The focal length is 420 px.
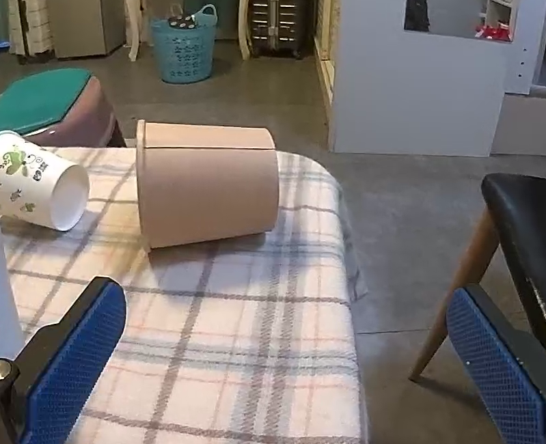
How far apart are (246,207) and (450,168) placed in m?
1.279

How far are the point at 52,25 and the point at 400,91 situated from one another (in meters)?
2.250

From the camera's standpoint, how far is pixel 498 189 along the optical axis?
44.9cm

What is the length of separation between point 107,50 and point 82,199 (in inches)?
99.65

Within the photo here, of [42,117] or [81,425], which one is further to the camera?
[42,117]

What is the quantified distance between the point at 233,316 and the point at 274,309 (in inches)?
0.96

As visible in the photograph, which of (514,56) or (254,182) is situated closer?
(254,182)

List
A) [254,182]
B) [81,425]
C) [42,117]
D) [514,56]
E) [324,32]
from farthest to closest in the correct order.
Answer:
[324,32] → [514,56] → [42,117] → [254,182] → [81,425]

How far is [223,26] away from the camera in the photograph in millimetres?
2423

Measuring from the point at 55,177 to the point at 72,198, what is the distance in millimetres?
28

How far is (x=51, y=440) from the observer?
72mm

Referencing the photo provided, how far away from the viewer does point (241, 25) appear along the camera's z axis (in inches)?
86.01

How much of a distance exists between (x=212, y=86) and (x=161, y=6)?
92.6cm

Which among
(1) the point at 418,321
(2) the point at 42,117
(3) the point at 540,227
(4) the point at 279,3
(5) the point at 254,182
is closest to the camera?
(5) the point at 254,182

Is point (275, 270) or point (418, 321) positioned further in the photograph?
point (418, 321)

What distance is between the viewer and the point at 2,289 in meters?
0.166

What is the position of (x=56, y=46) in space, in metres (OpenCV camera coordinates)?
(-1.449, -1.110, 2.344)

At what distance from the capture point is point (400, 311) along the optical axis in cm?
89.3

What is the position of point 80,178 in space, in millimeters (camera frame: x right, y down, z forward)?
(-149, -30, 302)

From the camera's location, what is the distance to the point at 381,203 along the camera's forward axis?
47.52 inches

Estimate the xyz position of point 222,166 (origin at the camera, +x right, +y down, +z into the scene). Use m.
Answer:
(-0.030, -0.033, 0.250)

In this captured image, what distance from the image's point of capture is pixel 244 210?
0.857 feet

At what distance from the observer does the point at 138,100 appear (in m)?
1.828
